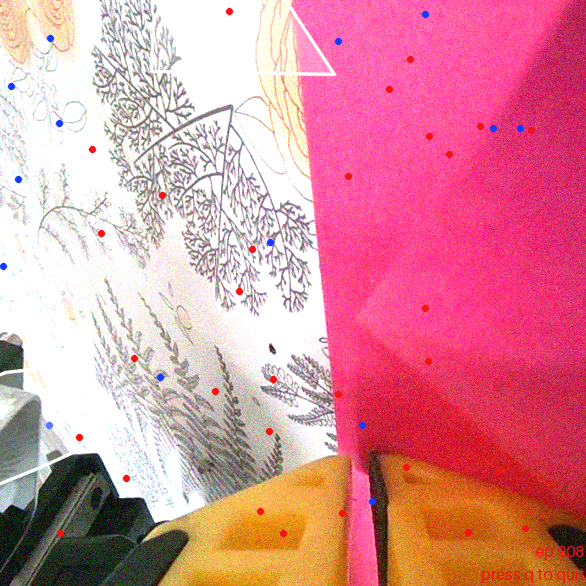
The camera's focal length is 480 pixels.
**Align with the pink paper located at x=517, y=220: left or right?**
right

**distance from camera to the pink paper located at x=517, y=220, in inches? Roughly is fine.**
2 inches

